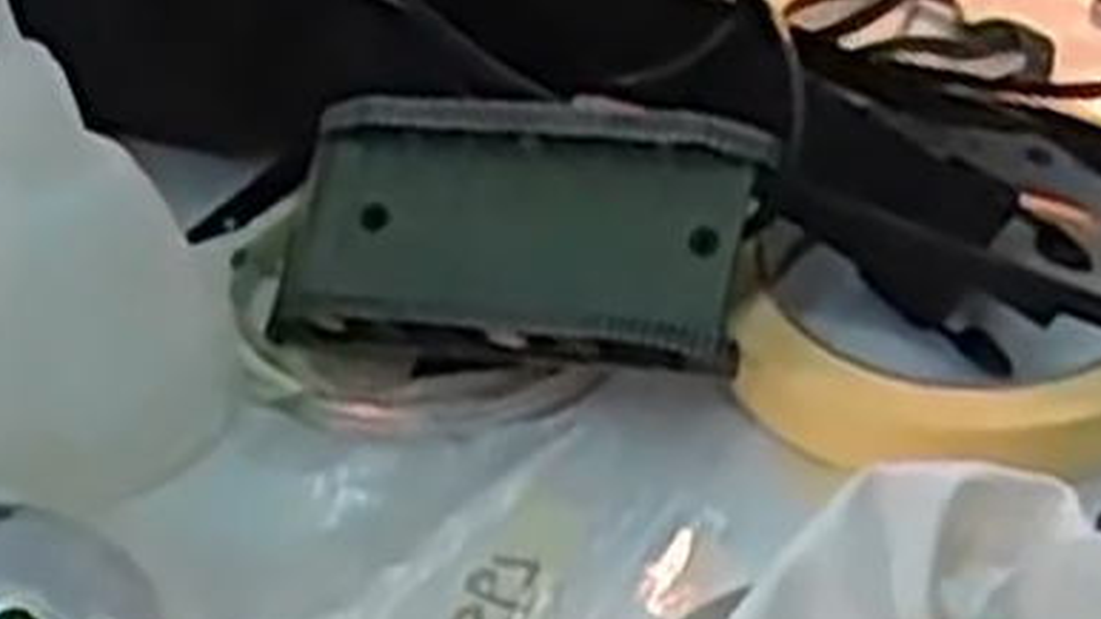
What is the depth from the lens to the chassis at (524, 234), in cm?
40.6
